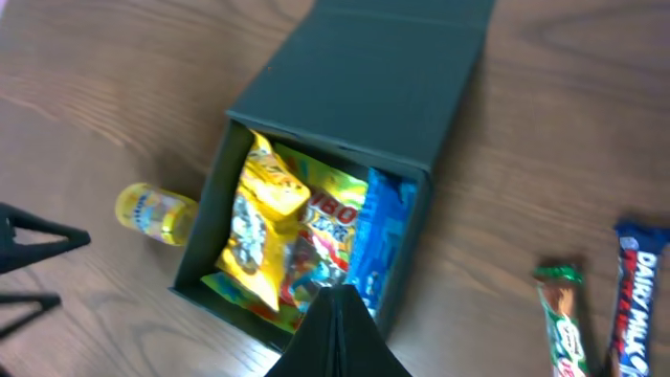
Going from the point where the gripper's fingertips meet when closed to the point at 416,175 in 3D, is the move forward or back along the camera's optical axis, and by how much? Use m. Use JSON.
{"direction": "forward", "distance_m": 0.179}

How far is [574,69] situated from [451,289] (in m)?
0.23

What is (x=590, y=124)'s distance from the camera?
0.29m

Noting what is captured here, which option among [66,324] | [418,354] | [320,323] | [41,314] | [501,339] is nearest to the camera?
[320,323]

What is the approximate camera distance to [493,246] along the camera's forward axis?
0.31 m

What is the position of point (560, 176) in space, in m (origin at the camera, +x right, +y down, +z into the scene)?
(0.200, -0.009, 0.295)

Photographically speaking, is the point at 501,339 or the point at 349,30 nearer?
the point at 501,339

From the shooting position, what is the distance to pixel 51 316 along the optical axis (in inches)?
19.37

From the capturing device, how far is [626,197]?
276 millimetres

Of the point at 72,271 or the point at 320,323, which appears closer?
the point at 320,323

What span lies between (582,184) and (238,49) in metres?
0.41

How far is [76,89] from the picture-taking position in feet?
1.78

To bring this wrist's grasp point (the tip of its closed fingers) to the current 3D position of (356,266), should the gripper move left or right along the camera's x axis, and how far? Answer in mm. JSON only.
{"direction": "right", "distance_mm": 22}

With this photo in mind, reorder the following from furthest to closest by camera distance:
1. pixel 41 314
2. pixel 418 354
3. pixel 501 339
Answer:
pixel 41 314
pixel 418 354
pixel 501 339

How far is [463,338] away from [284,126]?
250mm

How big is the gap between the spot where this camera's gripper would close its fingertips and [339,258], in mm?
236

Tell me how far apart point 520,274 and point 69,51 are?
729mm

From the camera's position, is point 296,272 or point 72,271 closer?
point 296,272

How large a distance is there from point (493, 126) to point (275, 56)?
0.23 m

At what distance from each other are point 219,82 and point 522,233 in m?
0.39

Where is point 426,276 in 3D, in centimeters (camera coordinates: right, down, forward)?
(9.0, 8.6, 32.2)

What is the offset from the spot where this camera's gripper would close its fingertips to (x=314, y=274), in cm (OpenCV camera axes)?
(-1.7, 5.2, 24.0)

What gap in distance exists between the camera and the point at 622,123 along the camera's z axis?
28.4cm

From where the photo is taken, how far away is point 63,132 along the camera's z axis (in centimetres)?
54.1

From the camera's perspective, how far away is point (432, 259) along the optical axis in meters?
0.32

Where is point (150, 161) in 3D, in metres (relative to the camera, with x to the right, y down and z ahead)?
(-0.250, -0.034, 0.465)

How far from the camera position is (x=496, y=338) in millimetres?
295
